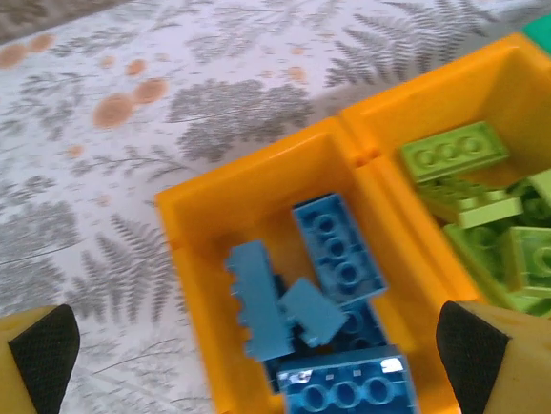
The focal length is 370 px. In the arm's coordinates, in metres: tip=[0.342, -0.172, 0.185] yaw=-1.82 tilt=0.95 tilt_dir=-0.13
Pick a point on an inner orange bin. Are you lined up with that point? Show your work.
Inner orange bin: at (240, 203)
Spot straight below the gripper: (296, 354)
Gap right in the image ≈ -0.030 m
Gap up in the image ≈ 0.090 m
Image right, in the arm's axes = (cos(yaw), sin(yaw)) = (cos(-1.82), sin(-1.82)) = (-0.247, -0.969)
Image up, in the arm's axes = (-sin(yaw), cos(yaw)) = (0.969, -0.247)
Move = gap right × image right + gap up × image up = -0.030 × (-0.247, -0.969) + 0.090 × (0.969, -0.247) = (0.095, 0.007) m
Goal = tip + move = (0.342, -0.172) + (0.095, 0.007) = (0.437, -0.165) m
Length of the move = √(0.095² + 0.007²) = 0.095 m
Lined up (within 0.02 m)? 0.095 ≥ 0.02, so no
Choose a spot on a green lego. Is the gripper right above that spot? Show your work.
Green lego: at (469, 147)
Spot straight below the gripper: (296, 354)
Gap right in the image ≈ 0.130 m
Gap up in the image ≈ 0.131 m
Image right, in the arm's axes = (cos(yaw), sin(yaw)) = (cos(-1.82), sin(-1.82)) = (-0.247, -0.969)
Image up, in the arm's axes = (-sin(yaw), cos(yaw)) = (0.969, -0.247)
Move = gap right × image right + gap up × image up = 0.130 × (-0.247, -0.969) + 0.131 × (0.969, -0.247) = (0.095, -0.158) m
Goal = tip + move = (0.342, -0.172) + (0.095, -0.158) = (0.437, -0.330) m
Length of the move = √(0.095² + (-0.158)²) = 0.184 m
Lined up (within 0.02 m)? 0.184 ≥ 0.02, so no
